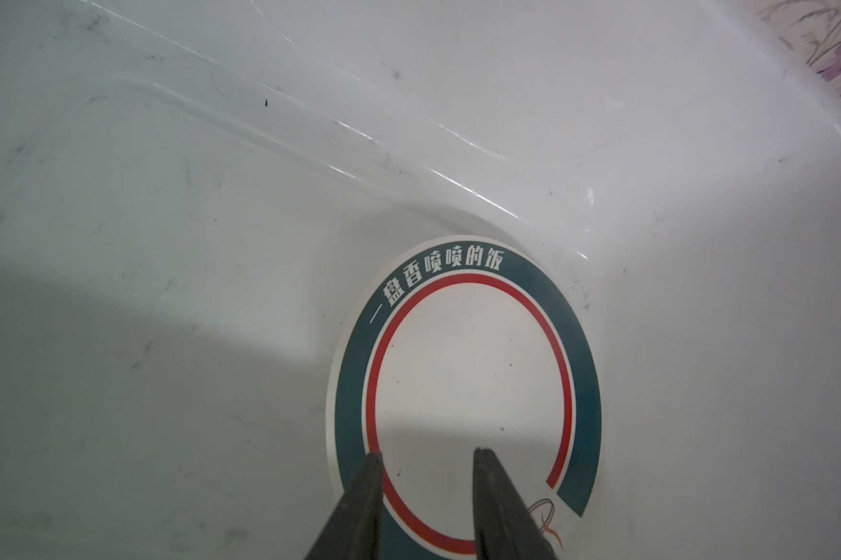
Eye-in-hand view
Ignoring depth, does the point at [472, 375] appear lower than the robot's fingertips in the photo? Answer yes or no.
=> No.
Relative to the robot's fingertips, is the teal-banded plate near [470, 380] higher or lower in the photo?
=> Higher.
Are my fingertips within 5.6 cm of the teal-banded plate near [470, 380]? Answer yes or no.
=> No.
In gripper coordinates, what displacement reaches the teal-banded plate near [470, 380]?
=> 2.6 cm to the right, 4.9 cm down, 9.0 cm forward.
